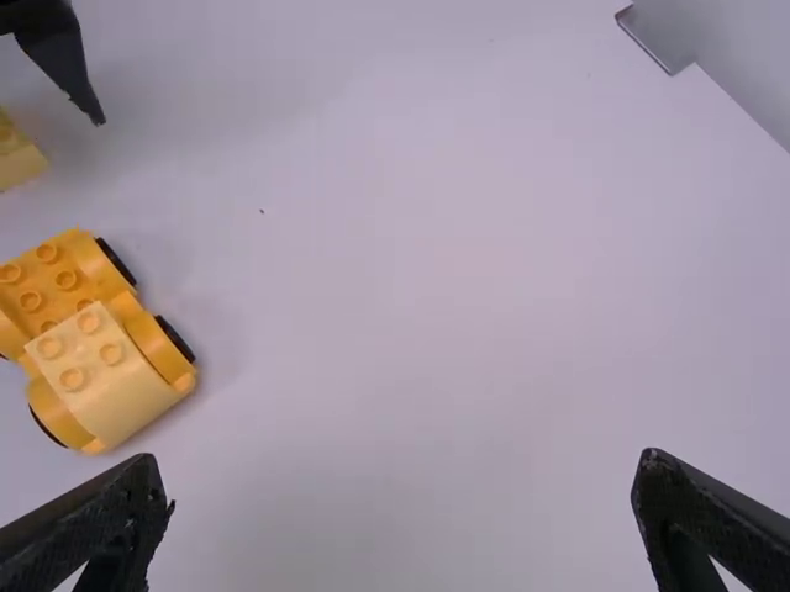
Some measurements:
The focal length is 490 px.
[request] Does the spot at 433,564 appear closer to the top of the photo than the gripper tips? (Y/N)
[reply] N
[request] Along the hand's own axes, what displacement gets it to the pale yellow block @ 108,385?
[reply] left 4.5 in, then down 1.5 in, then forward 3.3 in
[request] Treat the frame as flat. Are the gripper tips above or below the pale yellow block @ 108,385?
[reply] below
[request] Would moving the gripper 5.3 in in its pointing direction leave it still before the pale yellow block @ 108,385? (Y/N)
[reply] N
